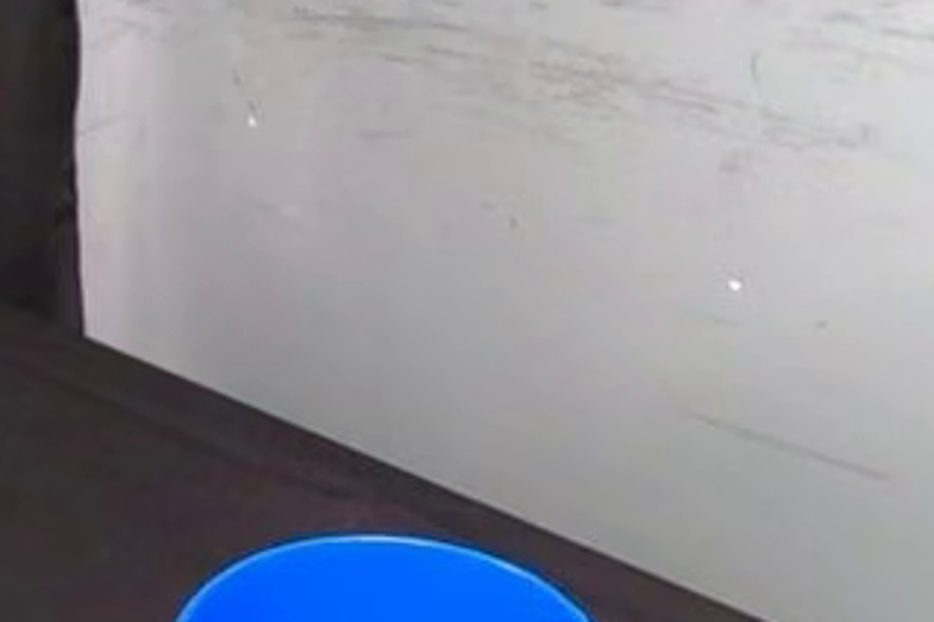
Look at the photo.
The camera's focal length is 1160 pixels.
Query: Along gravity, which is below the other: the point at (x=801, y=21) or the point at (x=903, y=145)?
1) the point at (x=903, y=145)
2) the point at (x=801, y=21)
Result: 1) the point at (x=903, y=145)
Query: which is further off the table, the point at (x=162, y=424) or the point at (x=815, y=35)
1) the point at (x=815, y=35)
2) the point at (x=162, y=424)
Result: 1) the point at (x=815, y=35)
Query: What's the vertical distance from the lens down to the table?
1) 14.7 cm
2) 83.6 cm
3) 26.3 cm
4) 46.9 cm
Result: 3) 26.3 cm
